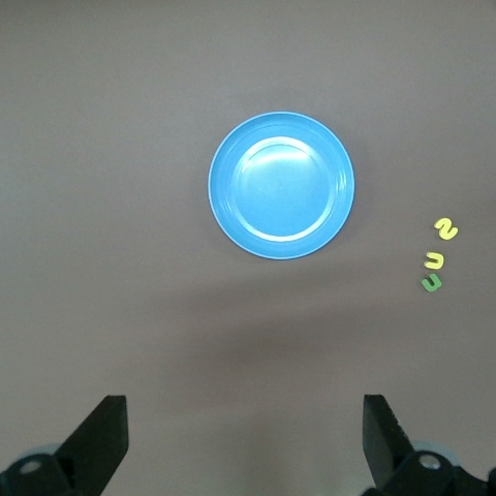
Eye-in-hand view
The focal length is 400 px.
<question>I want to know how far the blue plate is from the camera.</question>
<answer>The blue plate is at a depth of 555 millimeters.</answer>
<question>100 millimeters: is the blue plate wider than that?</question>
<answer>yes</answer>
